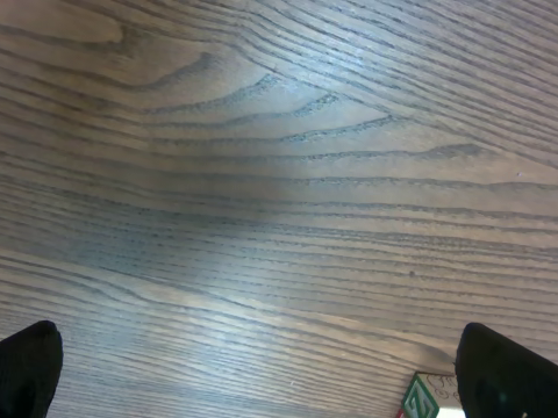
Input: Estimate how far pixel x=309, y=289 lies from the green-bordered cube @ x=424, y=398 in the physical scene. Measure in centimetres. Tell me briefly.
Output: 11.1cm or so.
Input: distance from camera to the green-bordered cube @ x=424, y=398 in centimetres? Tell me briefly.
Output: It's 24.9cm away.
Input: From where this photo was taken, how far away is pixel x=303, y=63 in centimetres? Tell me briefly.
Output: 17.8cm or so.
